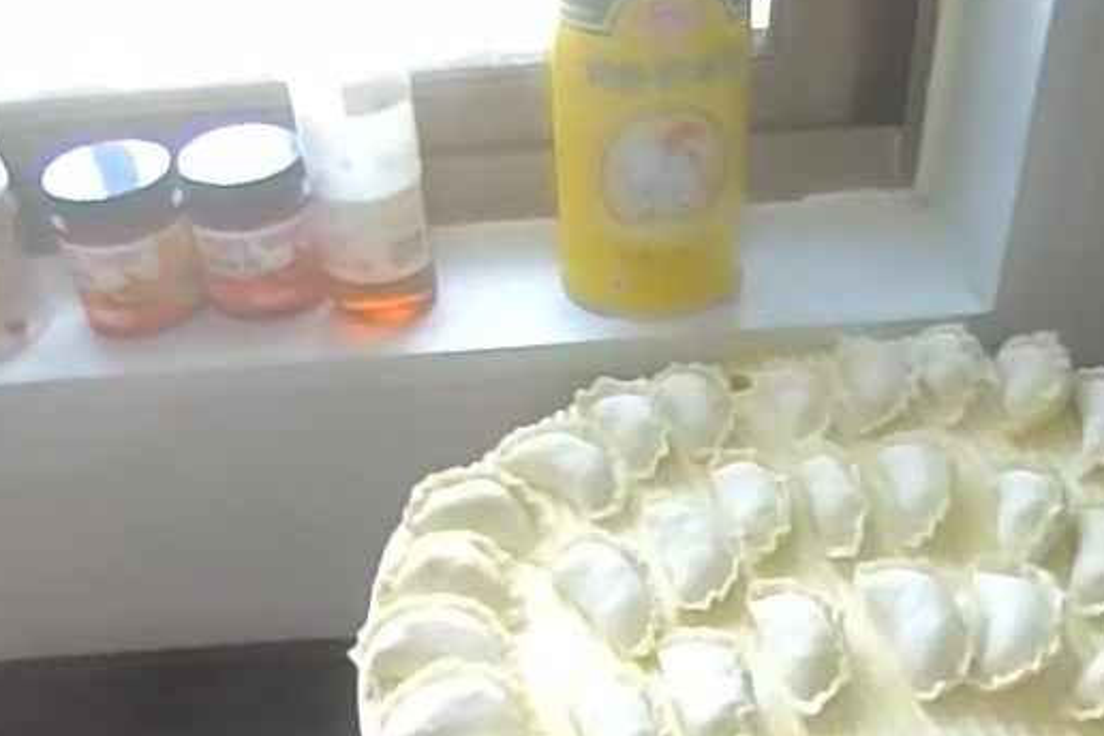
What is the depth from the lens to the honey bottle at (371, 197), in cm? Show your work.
Edges: (347, 74), (389, 326)
Real span across the line of sight ≈ 13.4 cm
Span in pixels = √((389 − 347)² + (326 − 74)²) = 255 px
Focal length ≈ 1300 px
Depth = focal length × real span ÷ span in pixels = 1300 × 13.4 ÷ 255 = 68.3 cm
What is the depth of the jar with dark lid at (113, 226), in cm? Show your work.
Edges: (98, 142), (147, 336)
Real span across the line of sight ≈ 10.8 cm
Span in pixels = √((147 − 98)² + (336 − 142)²) = 200 px
Depth = focal length × real span ÷ span in pixels = 1300 × 10.8 ÷ 200 = 70.2 cm
